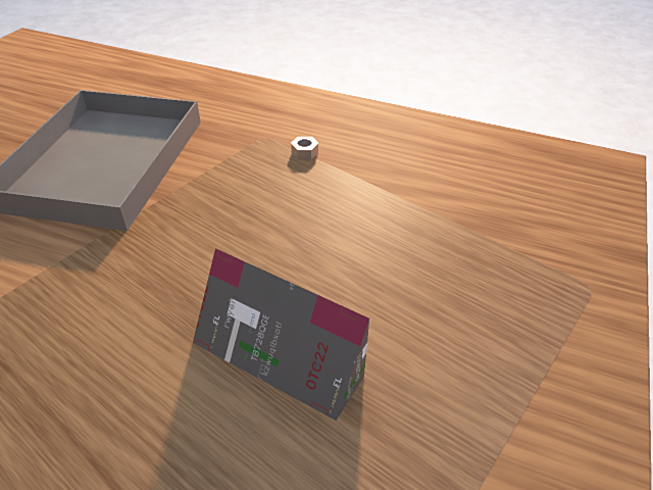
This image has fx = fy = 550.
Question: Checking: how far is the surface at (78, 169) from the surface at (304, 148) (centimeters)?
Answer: 24.0

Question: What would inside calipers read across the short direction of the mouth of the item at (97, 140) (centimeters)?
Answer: 14.2

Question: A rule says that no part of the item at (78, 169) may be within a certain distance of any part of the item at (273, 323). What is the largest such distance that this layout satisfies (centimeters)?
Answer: 14.0

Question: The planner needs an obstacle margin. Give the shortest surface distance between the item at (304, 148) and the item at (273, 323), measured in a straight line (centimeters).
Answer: 21.6

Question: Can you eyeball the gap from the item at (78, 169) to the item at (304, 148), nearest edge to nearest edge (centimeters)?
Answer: 12.1

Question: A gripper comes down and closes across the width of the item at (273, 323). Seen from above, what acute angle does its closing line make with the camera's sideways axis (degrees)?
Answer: 60

